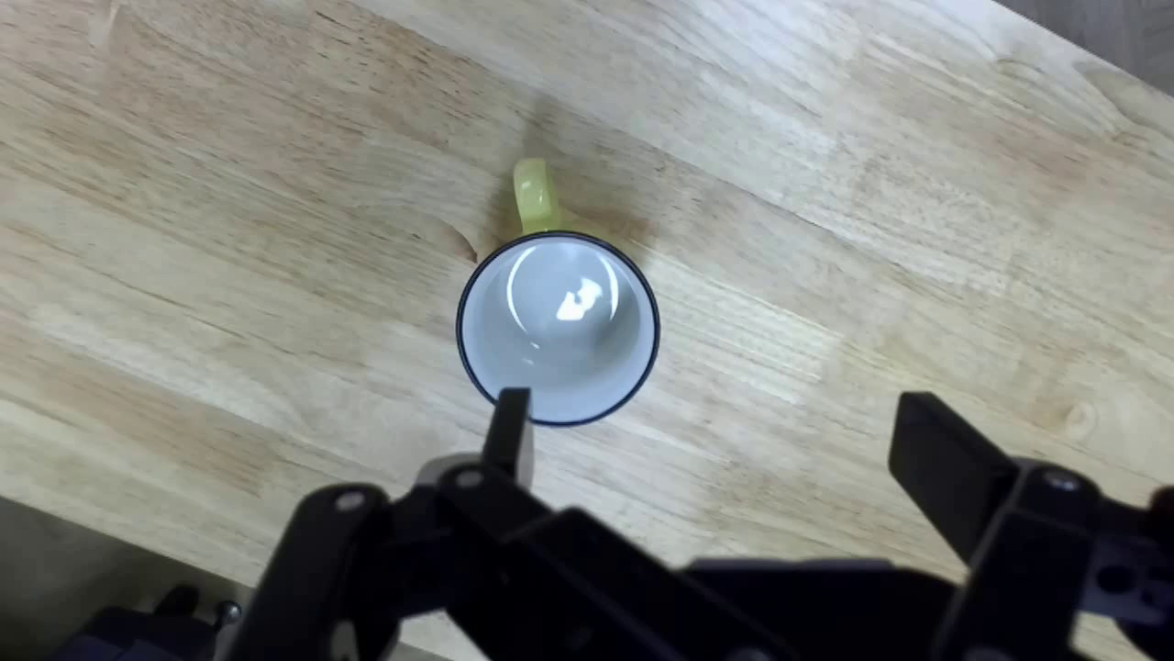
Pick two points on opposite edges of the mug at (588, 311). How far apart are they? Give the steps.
Real size ≈ 9.0 cm
Opposite edges: (478, 266), (658, 341)
Size in the image = √((658 − 478)² + (341 − 266)²) = 195 px
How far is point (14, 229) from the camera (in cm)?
39.0
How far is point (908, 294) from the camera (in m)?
0.40
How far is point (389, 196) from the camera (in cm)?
38.2
